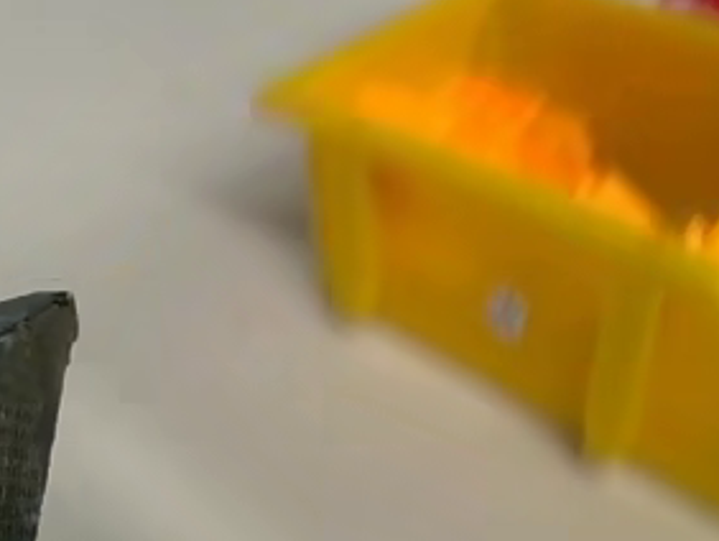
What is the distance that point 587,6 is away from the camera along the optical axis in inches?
12.63

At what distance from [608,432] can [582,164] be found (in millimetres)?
110

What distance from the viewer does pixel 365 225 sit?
0.278m

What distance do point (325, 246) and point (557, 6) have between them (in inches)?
4.45

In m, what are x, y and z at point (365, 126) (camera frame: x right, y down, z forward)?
(0.001, -0.037, 0.258)

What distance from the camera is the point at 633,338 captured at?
232mm

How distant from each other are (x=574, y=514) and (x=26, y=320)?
184mm

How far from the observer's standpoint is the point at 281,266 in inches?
12.90

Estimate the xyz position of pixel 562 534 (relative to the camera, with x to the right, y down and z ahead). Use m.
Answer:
(0.048, 0.062, 0.242)

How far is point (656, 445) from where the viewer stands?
24.9 centimetres

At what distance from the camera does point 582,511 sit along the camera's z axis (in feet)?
0.812

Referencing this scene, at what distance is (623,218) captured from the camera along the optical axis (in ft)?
0.730

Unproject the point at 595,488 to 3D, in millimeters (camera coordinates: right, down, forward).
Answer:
(58, 54, 253)

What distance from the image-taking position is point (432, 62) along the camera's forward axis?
0.321 m

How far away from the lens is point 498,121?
32.2 centimetres
